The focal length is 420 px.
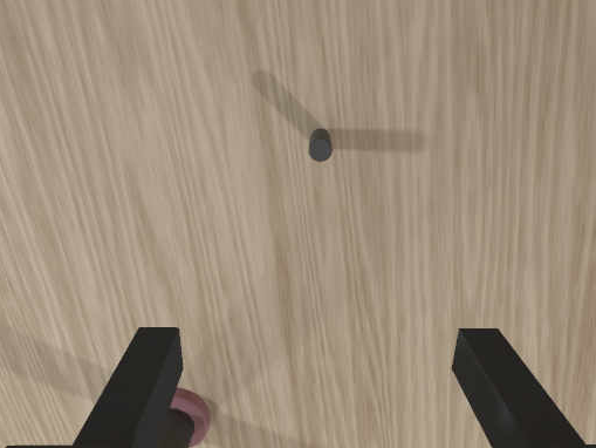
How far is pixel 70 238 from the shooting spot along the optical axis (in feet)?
1.648

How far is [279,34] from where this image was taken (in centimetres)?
41.8

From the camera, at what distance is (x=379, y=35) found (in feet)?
1.358

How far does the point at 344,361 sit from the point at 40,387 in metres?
0.420

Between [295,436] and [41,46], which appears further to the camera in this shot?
[295,436]

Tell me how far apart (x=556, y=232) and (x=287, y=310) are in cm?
32.1

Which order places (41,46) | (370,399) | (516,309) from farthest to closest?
1. (370,399)
2. (516,309)
3. (41,46)

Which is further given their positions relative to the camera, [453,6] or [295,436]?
[295,436]

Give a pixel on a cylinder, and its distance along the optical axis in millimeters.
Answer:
(320, 146), 376 millimeters

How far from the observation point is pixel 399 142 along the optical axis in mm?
447

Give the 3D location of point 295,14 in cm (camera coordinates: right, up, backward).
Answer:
(-0.2, 20.4, -41.1)

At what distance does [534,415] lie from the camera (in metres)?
0.110

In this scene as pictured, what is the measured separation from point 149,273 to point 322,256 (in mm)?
212

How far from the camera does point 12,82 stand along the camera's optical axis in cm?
44.6

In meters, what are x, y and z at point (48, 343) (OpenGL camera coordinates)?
(-0.329, -0.157, -0.554)

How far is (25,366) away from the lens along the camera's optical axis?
568 mm

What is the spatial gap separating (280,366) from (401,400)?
0.166 m

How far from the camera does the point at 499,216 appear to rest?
1.536 ft
